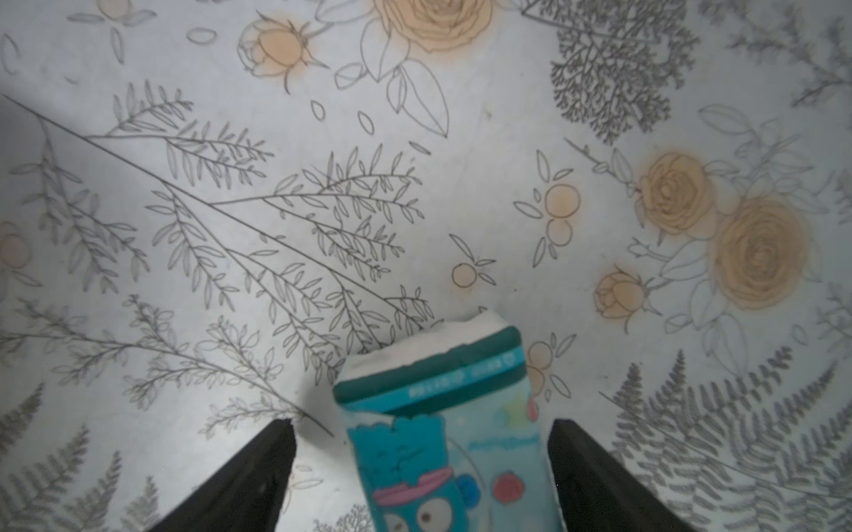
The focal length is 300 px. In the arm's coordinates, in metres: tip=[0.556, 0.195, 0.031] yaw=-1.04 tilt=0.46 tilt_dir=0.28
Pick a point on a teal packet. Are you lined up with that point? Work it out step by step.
Teal packet: at (433, 397)
Going straight down, the gripper lands at: (423, 436)
Offset right in the image ≈ 0.000 m
Offset up in the image ≈ 0.018 m
Image right, in the arm's axes = (cos(yaw), sin(yaw)) = (cos(-1.04), sin(-1.04)) = (0.506, -0.862)
Image up, in the arm's axes = (-sin(yaw), cos(yaw)) = (0.862, 0.506)
Move = offset right * image right + offset up * image up = 0.000 * (0.506, -0.862) + 0.018 * (0.862, 0.506) = (0.016, 0.009) m
Target = tip + move = (0.556, 0.195) + (0.016, 0.009) = (0.572, 0.204) m
Length of the move = sqrt(0.016^2 + 0.009^2) = 0.018 m
Lined up (within 0.02 m)? 0.018 < 0.02, so yes
